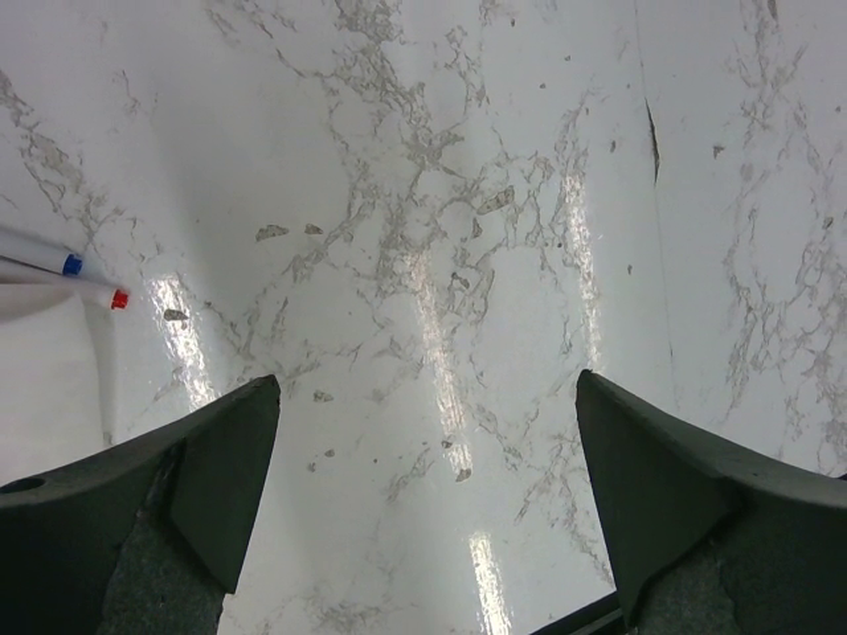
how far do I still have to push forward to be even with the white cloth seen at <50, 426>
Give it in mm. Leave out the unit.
19
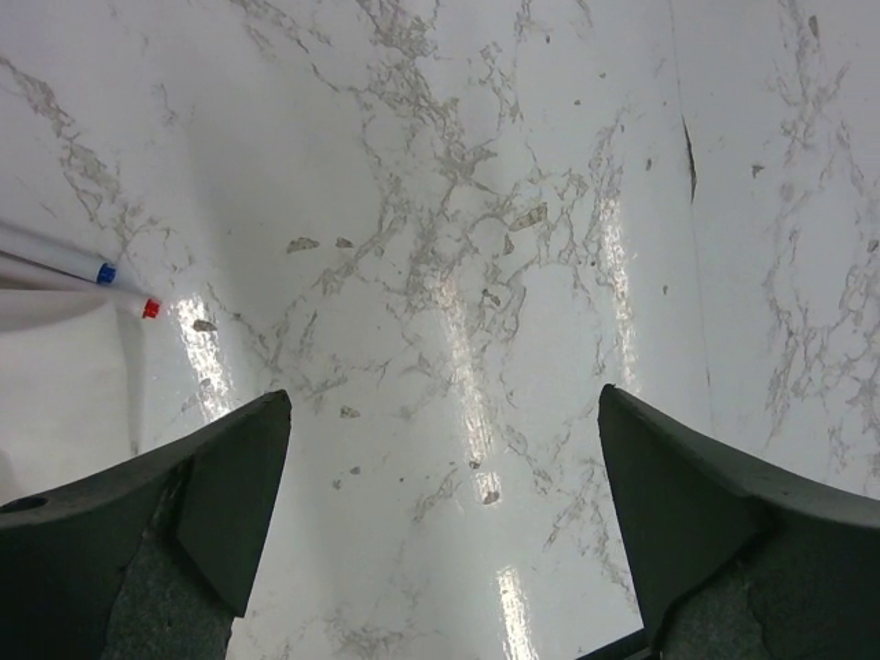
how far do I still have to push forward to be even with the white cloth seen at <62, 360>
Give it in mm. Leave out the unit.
44
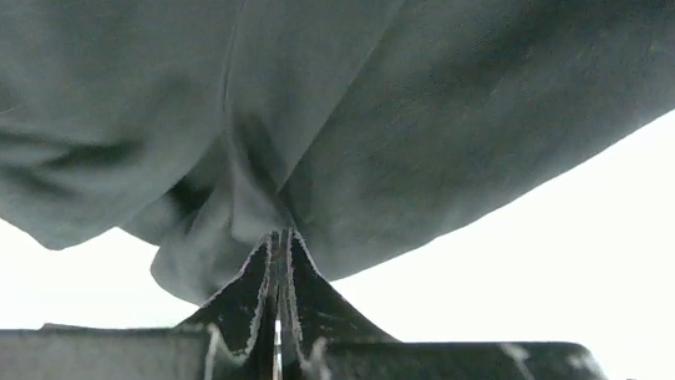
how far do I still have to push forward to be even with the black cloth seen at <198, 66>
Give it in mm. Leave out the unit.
33
